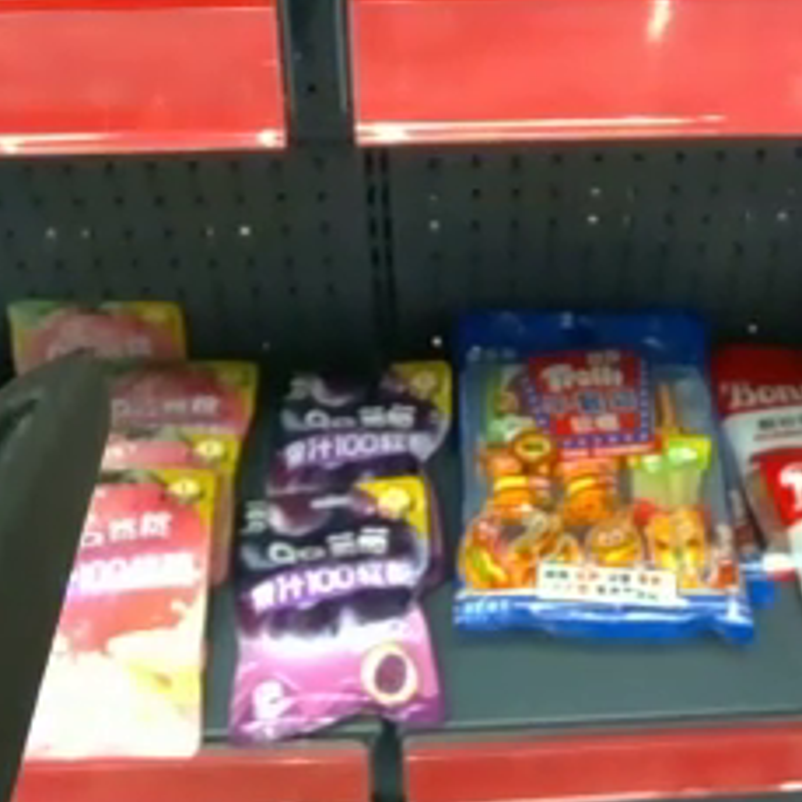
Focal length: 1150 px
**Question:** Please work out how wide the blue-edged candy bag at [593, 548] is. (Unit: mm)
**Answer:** Roughly 148 millimetres.

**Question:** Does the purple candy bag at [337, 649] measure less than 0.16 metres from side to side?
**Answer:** Yes

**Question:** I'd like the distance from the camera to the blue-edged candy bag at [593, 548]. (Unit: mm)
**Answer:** Its depth is about 628 millimetres.

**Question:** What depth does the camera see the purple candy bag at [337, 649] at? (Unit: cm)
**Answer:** Close to 60.2 centimetres.

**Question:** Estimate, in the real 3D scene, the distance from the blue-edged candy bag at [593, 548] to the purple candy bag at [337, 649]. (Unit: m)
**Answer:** roughly 0.148 metres

